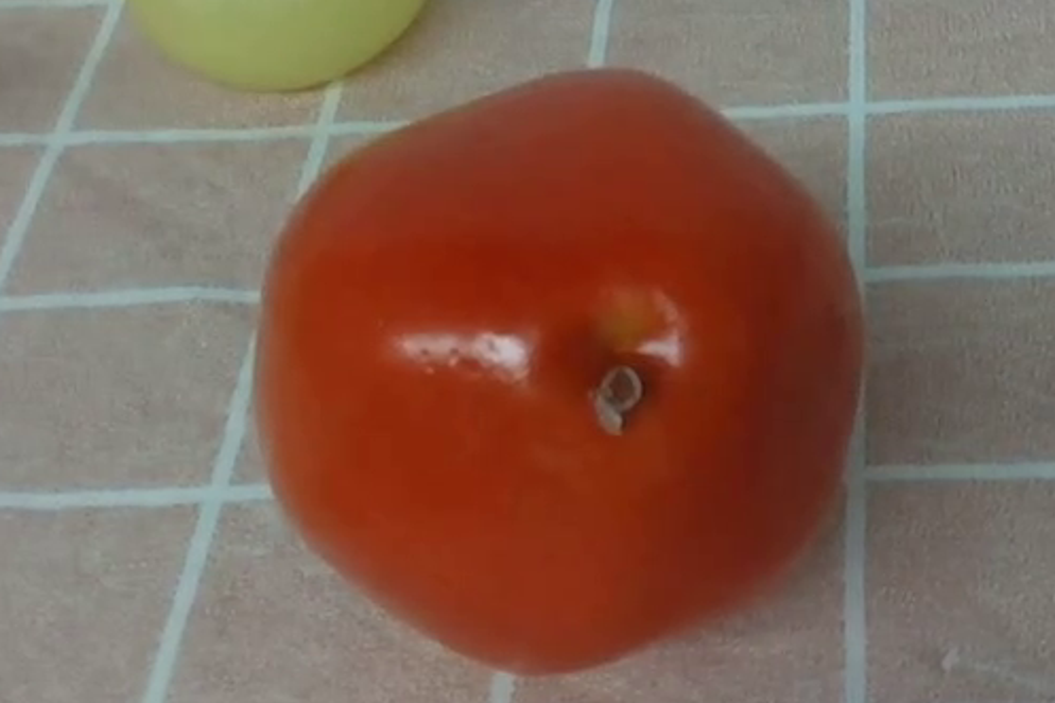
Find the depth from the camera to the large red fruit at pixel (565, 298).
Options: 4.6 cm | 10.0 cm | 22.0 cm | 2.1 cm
22.0 cm
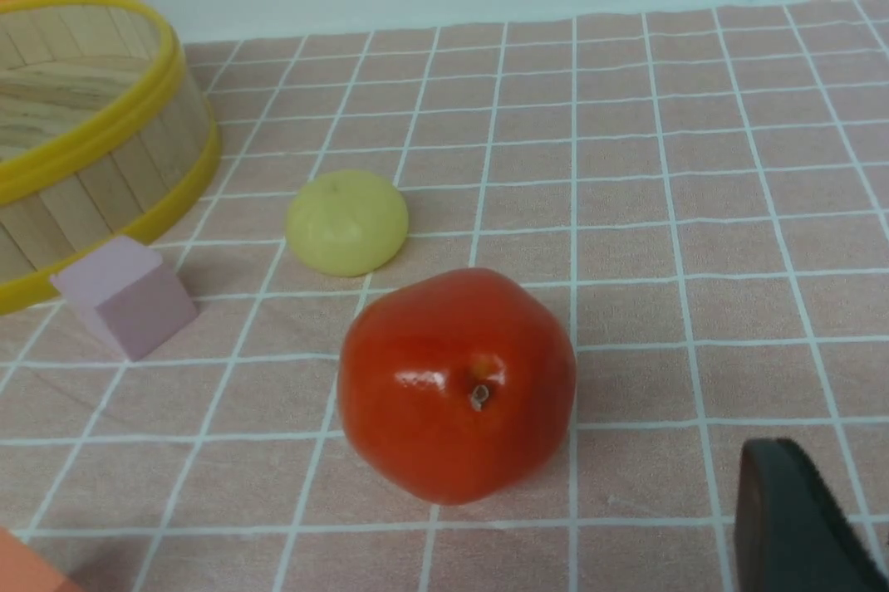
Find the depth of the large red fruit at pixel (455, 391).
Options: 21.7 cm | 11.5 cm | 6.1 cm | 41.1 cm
21.7 cm
